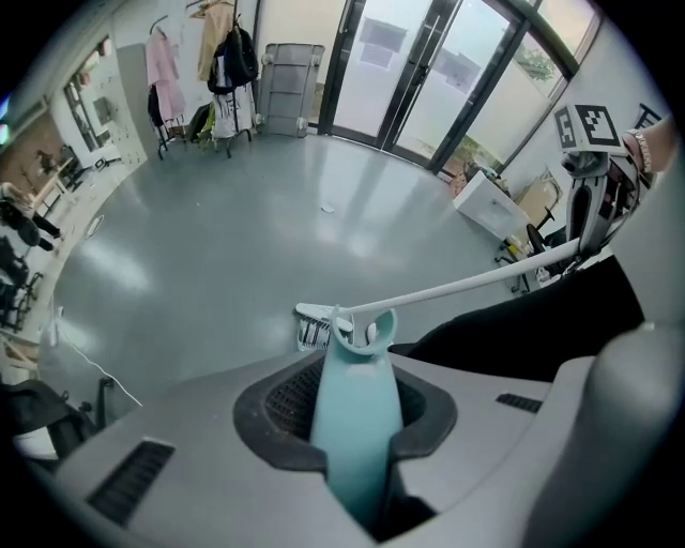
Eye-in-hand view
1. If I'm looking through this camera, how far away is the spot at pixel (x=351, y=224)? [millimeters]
1095
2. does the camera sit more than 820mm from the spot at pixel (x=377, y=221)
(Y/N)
Y.
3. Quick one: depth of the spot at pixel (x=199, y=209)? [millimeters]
871
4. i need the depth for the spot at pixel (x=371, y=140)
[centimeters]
182.7
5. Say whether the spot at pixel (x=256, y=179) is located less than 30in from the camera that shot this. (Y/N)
N.
